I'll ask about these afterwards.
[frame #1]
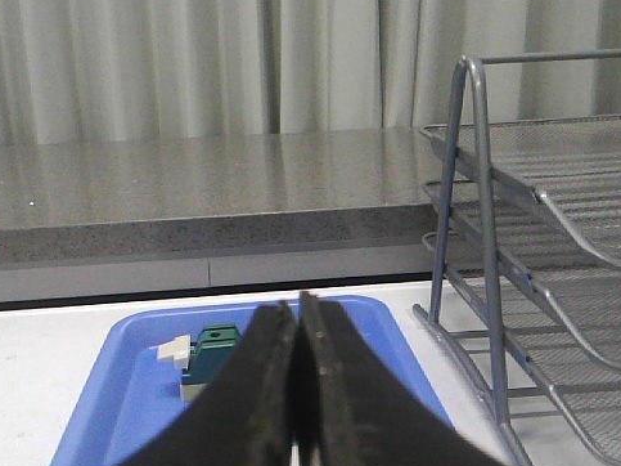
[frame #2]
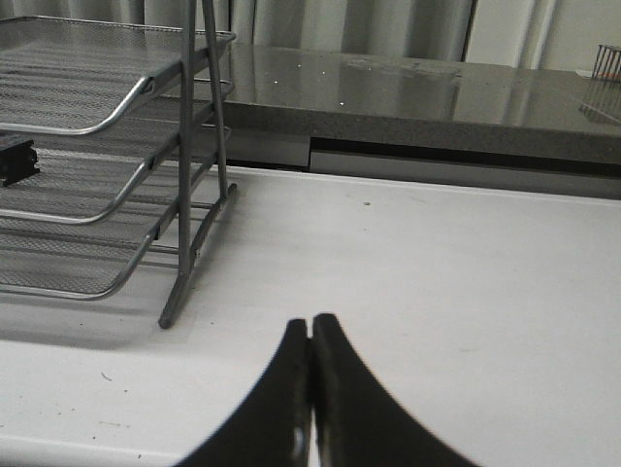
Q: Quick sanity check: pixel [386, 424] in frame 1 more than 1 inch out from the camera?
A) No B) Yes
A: B)
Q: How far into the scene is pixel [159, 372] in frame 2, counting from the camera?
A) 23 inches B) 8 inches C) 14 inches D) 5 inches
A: C)
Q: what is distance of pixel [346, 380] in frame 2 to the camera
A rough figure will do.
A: 3 inches.
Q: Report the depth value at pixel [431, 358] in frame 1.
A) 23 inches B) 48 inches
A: A)
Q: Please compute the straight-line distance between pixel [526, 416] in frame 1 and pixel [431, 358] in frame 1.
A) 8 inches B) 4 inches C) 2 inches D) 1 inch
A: B)
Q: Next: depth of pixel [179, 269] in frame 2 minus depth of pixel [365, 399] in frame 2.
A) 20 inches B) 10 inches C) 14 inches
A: C)
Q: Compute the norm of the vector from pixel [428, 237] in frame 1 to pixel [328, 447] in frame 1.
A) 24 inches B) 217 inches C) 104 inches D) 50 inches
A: A)
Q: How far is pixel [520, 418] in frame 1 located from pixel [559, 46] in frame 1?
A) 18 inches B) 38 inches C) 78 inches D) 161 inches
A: B)
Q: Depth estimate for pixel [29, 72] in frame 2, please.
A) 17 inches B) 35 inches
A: A)
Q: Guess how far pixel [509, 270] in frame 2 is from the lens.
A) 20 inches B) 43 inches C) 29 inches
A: A)
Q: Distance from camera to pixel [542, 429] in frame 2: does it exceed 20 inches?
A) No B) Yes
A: A)
